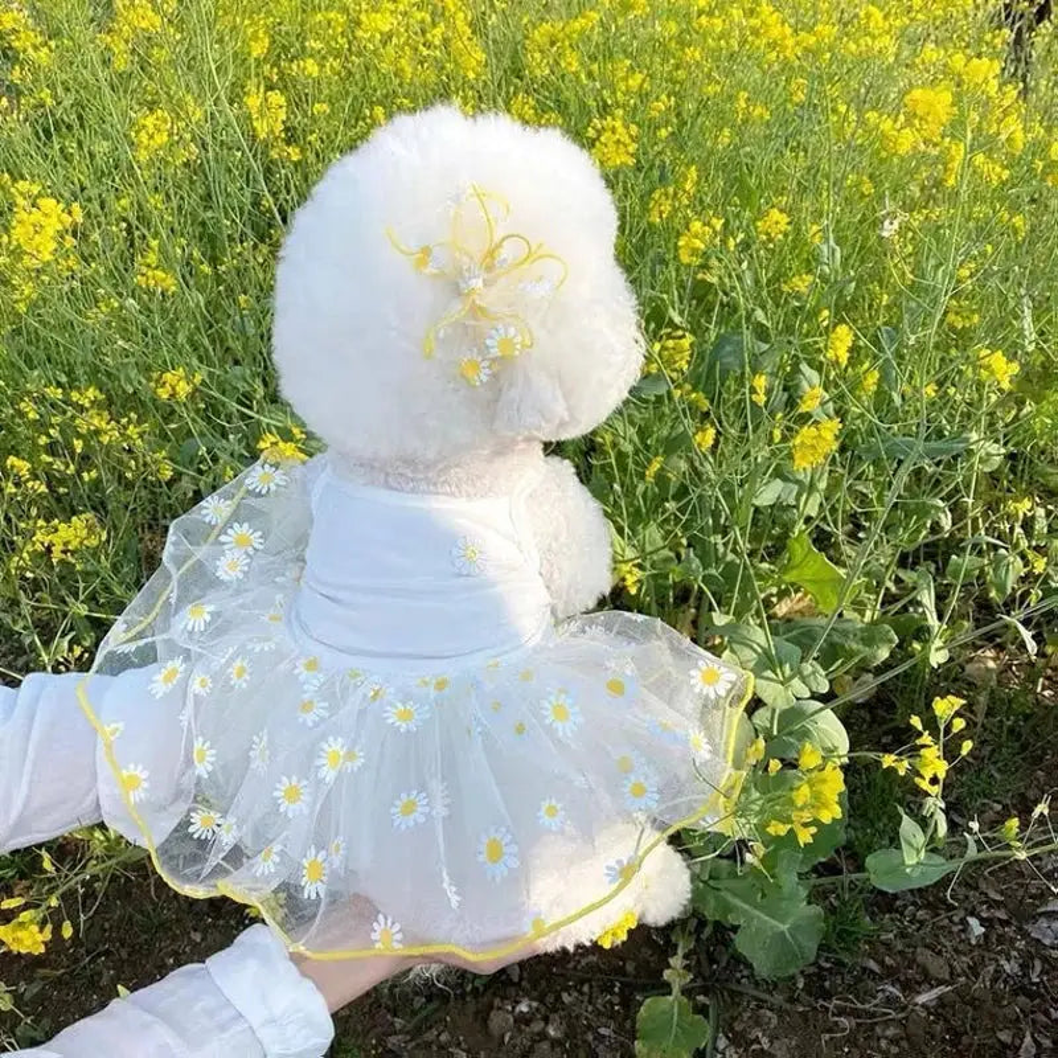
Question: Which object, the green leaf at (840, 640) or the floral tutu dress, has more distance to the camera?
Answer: the green leaf

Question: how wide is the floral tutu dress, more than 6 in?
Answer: yes

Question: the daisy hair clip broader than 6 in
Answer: no

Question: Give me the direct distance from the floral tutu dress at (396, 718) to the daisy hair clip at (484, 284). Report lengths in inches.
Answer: around 8.5 in

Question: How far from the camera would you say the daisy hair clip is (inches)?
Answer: around 28.5 in

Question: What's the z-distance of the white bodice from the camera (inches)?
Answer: around 30.5 in

